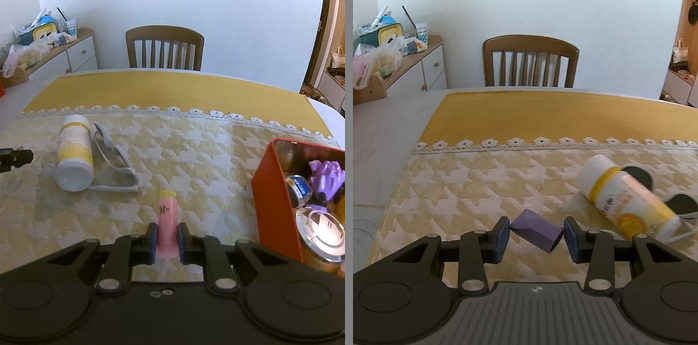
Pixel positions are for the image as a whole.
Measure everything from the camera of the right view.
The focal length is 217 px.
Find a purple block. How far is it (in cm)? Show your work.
Position in the image: (537, 233)
Edge pixels: (516, 217), (558, 242)
Size in the image = sqrt((558 - 516)^2 + (242 - 217)^2) = 49 px
Actual size: about 3.3 cm
Depth = focal length * actual size / size in the image = 217 * 3.3 / 49 = 14.6 cm
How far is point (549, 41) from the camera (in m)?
0.812
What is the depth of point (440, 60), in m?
0.828
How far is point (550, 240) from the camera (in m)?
0.132
